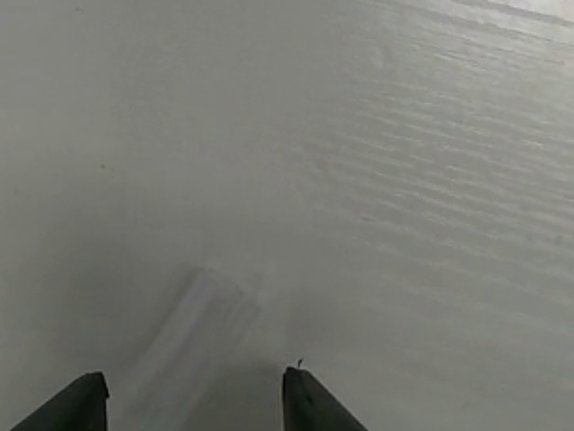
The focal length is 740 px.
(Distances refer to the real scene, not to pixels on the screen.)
The straight-line distance between the spot at pixel [161, 34] and the spot at pixel [287, 308] is 62mm.
By my estimate, the spot at pixel [306, 19] is 150mm from the camera.
The distance separating the spot at pixel [109, 103] and the spot at pixel [306, 19] is roughly 43mm.
The spot at pixel [109, 103] has a depth from the camera of 153mm.
Seen from the camera, the spot at pixel [287, 308] lies at a depth of 155mm.
The segment joining the spot at pixel [110, 222] and the spot at pixel [491, 247] has a length of 79mm.
Relative to the camera, the spot at pixel [161, 34] sits at a depth of 151mm.
